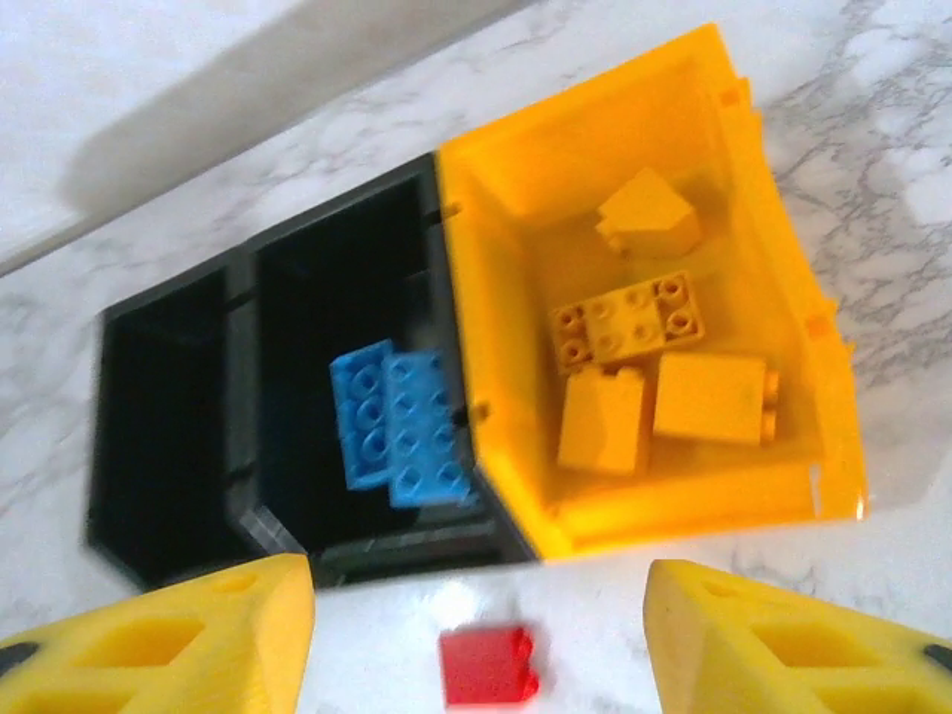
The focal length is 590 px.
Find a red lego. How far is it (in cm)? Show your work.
Pixel: (487, 670)
Opposite edges: (441, 670), (529, 662)
Size in pixels = sqrt((529 - 441)**2 + (670 - 662)**2) = 88 px
True size ~ 4.1 cm
Distance = focal length * true size / size in pixels = 590 * 4.1 / 88 = 27.5 cm
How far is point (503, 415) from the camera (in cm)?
21.9
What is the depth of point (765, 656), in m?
0.062
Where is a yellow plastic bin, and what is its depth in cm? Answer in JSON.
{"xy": [530, 182], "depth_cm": 27.7}
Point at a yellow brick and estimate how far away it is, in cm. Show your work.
Pixel: (716, 397)
Opposite edges: (658, 393), (773, 402)
Size in pixels = sqrt((773 - 658)**2 + (402 - 393)**2) = 115 px
True size ~ 4.2 cm
Distance = focal length * true size / size in pixels = 590 * 4.2 / 115 = 21.5 cm
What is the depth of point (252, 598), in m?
0.075
